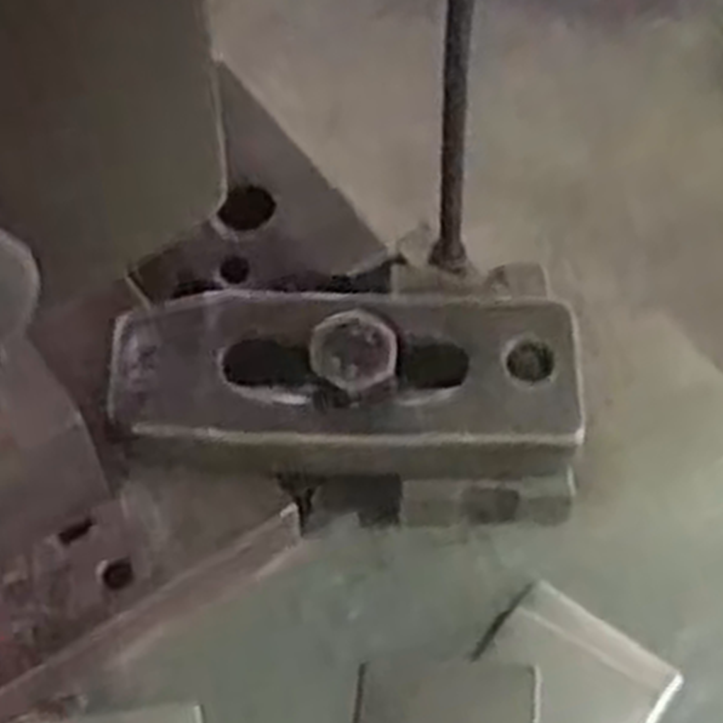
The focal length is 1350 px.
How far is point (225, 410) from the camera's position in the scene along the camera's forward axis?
1.233ft

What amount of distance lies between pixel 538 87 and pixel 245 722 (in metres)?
1.173

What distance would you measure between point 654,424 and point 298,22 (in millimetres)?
1246

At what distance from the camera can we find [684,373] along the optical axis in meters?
0.422

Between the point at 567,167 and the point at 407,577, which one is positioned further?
the point at 567,167

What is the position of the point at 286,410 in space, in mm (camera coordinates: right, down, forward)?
(-21, 14, 378)

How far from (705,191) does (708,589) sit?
43.93 inches

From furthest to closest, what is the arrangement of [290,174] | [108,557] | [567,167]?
[567,167]
[290,174]
[108,557]

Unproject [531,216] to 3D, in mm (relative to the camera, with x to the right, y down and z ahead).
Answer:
(176, -149, 1401)

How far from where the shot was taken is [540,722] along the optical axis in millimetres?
361

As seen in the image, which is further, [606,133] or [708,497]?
[606,133]

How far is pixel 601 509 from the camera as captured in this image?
40.2 cm

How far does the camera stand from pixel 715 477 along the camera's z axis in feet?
1.328

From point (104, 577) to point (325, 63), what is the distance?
1.237m

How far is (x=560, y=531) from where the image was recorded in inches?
15.68

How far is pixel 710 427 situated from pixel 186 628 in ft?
0.550

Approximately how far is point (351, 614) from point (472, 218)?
1.047m

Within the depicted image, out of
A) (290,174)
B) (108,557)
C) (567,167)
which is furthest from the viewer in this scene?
(567,167)

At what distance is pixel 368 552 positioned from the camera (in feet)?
1.292

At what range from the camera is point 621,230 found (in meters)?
1.402

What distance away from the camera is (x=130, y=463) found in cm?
38.5

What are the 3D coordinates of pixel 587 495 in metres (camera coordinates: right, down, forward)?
(0.068, 0.040, 0.404)

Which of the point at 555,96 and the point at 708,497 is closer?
the point at 708,497
